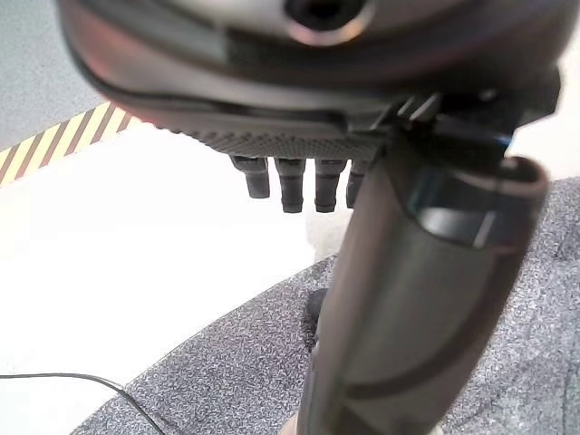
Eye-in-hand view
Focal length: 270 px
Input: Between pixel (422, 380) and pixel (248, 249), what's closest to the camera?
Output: pixel (422, 380)
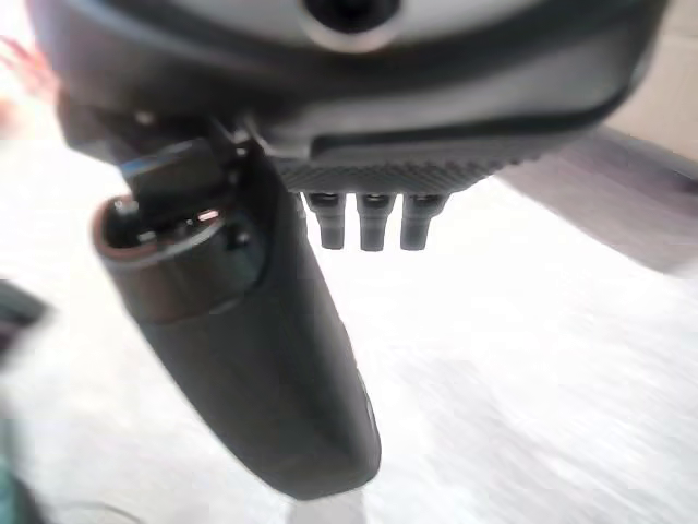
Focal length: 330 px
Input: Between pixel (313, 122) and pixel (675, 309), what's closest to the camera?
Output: pixel (313, 122)
